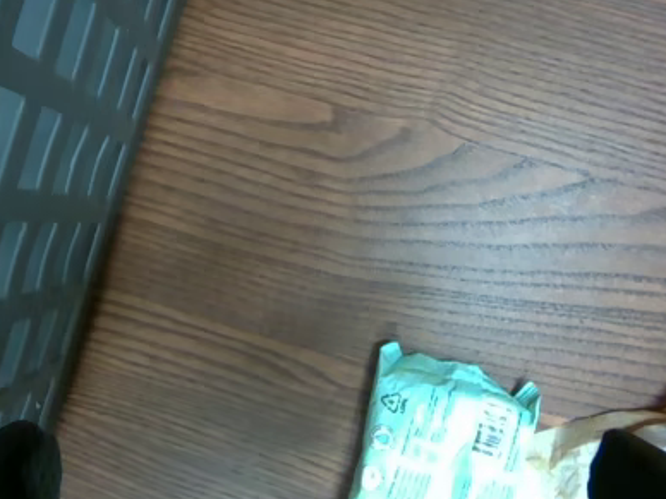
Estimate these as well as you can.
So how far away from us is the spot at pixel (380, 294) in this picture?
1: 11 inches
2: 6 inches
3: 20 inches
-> 1
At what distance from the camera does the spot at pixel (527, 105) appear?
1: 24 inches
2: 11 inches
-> 2
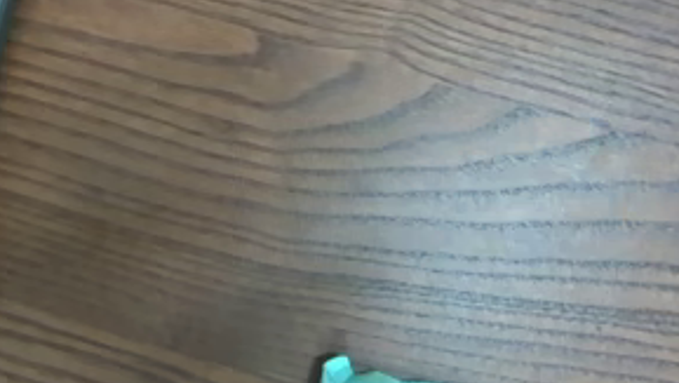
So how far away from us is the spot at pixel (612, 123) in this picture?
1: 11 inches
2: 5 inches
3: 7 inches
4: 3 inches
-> 1
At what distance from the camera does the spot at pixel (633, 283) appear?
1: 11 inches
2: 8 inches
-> 1
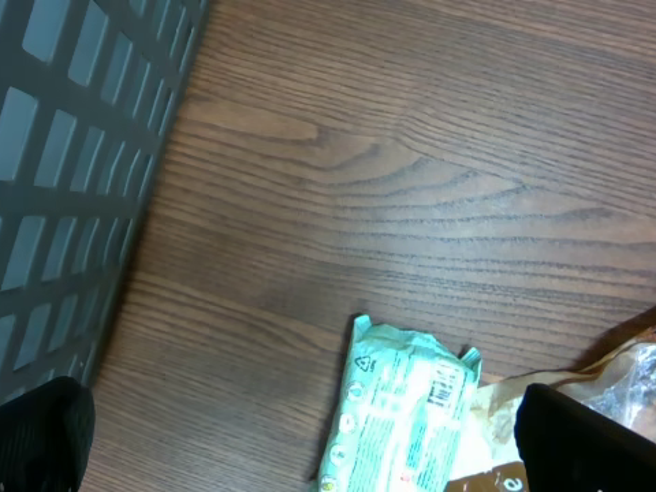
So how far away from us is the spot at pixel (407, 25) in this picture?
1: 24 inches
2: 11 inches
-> 2
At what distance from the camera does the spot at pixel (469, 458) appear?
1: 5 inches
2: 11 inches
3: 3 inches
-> 2
